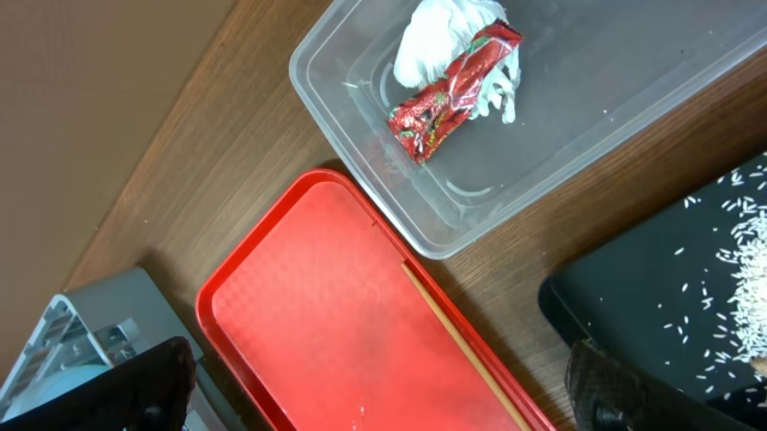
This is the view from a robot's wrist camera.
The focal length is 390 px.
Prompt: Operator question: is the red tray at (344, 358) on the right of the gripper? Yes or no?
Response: no

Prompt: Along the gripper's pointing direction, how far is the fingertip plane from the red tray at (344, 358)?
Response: Looks like 25.7 cm.

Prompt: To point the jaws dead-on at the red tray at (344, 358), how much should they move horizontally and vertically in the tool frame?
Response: Go 4.1 cm to the left and 25.8 cm down.

